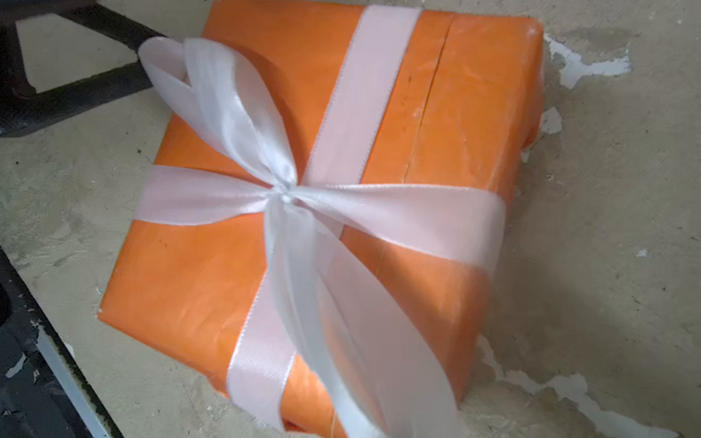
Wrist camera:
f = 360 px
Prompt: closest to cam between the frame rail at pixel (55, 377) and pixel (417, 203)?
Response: Pixel (417, 203), by the look of it.

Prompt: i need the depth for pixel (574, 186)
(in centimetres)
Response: Estimated at 16.5 centimetres.

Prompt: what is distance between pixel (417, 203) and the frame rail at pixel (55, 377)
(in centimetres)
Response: Somewhere around 27.3 centimetres.

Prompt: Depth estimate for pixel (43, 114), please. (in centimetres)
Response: 17.3 centimetres or so.

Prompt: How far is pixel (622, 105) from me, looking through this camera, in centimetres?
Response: It's roughly 16.7 centimetres from the lens.

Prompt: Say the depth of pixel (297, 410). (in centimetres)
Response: It's 10.5 centimetres away.

